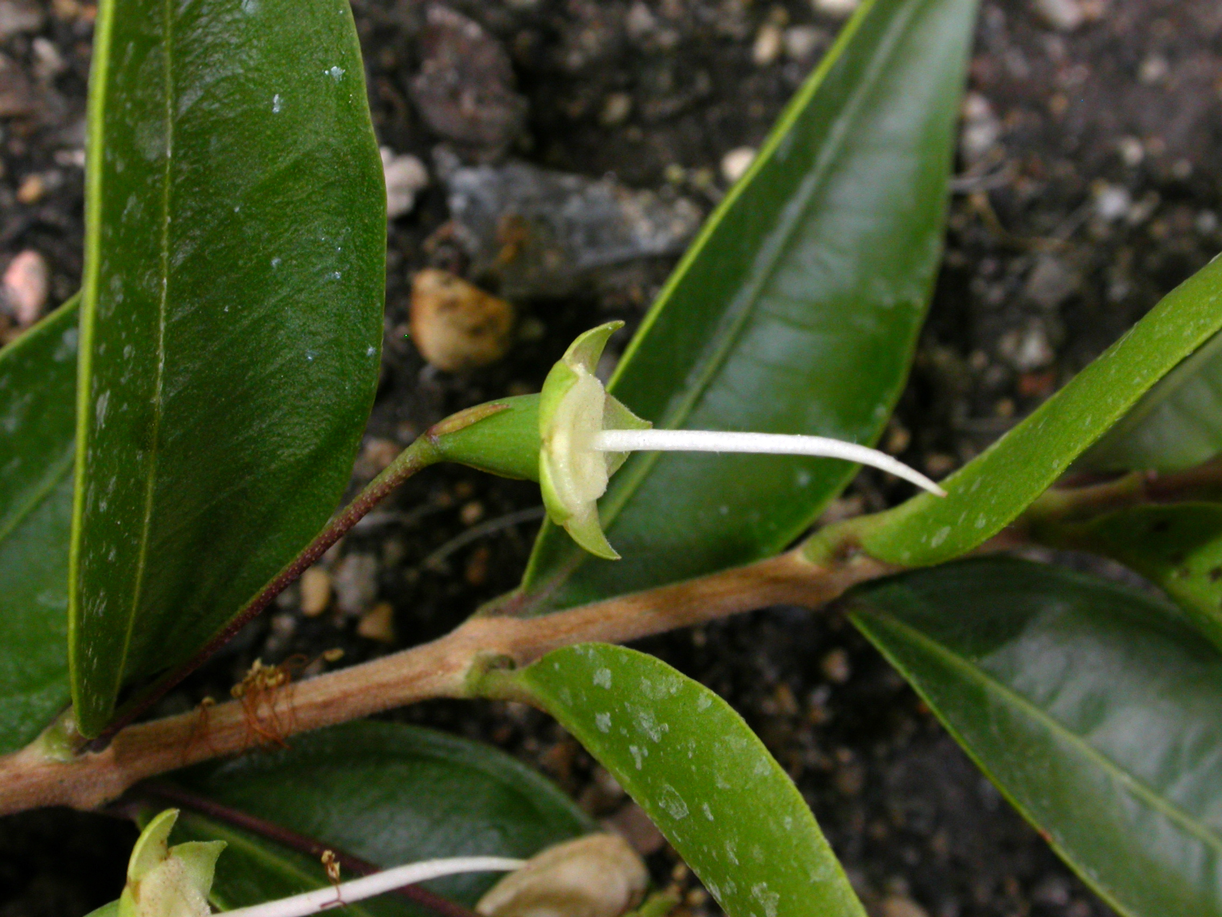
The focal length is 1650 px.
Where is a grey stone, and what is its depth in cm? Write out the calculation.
Position in the image: (559, 225)
Endpoints: (454, 220), (695, 230)
Apparent span = √((695 - 454)² + (230 - 220)²) = 241 px
True span ≈ 2.0 cm
Distance = focal length × true span / apparent span = 1650 × 2.0 / 241 = 13.7 cm
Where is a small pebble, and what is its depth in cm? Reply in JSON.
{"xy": [459, 322], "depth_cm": 13.4}
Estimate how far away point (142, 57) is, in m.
0.083
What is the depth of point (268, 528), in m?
0.100
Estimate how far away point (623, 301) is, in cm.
14.2
